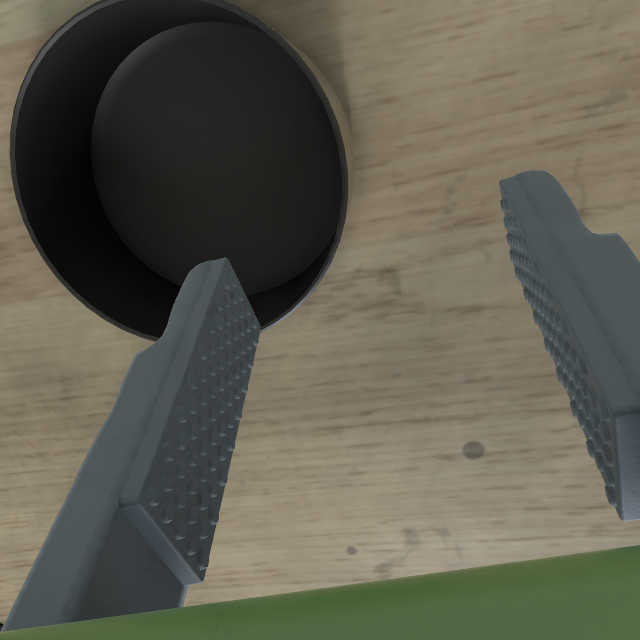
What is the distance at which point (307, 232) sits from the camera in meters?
0.257

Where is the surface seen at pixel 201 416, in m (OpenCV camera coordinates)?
(-0.021, 0.017, 0.107)

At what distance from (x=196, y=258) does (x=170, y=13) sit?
0.099 meters

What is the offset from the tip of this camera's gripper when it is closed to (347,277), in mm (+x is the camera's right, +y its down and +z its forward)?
(0, -1, 119)

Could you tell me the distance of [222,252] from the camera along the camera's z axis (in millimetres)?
265

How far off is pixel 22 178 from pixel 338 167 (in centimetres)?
12.0

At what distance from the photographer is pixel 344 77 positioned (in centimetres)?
23.5

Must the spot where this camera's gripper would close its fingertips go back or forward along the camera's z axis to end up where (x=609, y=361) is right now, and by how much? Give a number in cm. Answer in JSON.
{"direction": "back", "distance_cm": 7.0}

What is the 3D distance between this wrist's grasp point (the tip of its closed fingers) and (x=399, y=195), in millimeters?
111

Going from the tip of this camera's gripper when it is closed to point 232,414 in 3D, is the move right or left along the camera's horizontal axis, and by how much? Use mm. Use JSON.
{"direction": "left", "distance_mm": 30}

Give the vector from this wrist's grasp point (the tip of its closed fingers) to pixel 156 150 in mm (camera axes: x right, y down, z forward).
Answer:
(-82, -54, 109)

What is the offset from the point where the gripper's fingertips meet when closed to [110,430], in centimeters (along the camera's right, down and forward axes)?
(-4.6, 3.6, -4.7)

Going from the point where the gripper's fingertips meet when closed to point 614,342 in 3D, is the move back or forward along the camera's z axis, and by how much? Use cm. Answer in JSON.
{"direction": "back", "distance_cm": 6.8}

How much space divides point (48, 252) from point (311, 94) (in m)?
0.118

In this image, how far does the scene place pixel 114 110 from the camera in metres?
0.250

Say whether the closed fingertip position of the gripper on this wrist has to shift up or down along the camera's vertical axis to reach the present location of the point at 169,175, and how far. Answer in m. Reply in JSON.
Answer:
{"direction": "up", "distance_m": 0.044}

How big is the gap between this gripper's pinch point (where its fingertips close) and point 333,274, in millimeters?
120

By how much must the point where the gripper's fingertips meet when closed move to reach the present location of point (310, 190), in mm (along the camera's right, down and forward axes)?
(-16, -36, 106)

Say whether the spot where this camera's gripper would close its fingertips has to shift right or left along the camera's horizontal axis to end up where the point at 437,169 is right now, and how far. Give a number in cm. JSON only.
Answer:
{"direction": "right", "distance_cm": 3.6}

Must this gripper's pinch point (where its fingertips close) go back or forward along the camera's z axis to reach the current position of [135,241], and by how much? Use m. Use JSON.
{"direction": "forward", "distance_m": 0.124}
